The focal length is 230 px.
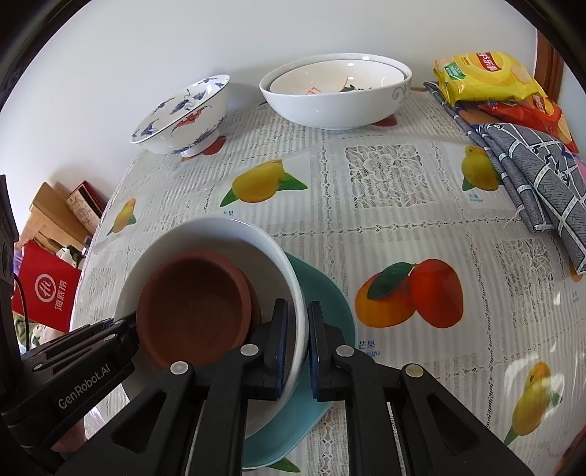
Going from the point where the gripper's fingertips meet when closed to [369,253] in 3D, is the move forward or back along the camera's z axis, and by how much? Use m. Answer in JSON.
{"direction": "forward", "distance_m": 0.038}

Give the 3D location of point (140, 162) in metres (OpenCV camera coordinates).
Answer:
(-0.332, -0.185, 0.365)

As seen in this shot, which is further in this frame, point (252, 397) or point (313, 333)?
point (313, 333)

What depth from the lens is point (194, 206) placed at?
239mm

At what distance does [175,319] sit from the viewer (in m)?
0.12

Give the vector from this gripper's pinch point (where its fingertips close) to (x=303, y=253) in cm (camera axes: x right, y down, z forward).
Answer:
(0.3, -3.3, 5.1)

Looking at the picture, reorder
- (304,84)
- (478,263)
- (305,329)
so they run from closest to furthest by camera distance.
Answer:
(305,329) → (478,263) → (304,84)

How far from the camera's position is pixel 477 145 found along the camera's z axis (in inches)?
7.54

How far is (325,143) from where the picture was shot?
228mm

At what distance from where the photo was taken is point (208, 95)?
1.006 feet

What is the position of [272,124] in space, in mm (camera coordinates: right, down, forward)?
(-36, -180, 288)

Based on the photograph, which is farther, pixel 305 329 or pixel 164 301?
pixel 164 301

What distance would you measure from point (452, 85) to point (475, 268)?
0.26 m

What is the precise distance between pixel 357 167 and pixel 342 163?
1.5 centimetres

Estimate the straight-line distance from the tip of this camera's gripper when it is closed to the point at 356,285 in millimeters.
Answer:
52

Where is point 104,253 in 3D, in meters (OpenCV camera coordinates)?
(-0.300, 0.006, 0.255)

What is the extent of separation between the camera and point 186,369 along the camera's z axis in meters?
0.06

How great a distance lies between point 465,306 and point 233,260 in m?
0.17

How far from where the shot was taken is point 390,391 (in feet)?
0.20

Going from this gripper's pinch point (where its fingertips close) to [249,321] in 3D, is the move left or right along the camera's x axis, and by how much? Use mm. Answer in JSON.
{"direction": "left", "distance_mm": 24}

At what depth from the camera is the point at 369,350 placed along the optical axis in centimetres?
13.5

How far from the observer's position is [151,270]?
12.9cm

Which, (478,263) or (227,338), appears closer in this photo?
(227,338)

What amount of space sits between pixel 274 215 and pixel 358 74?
0.27 m

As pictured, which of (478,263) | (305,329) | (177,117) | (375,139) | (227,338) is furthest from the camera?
(177,117)

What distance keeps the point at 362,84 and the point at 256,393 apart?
0.38 metres

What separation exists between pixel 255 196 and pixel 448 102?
0.996 ft
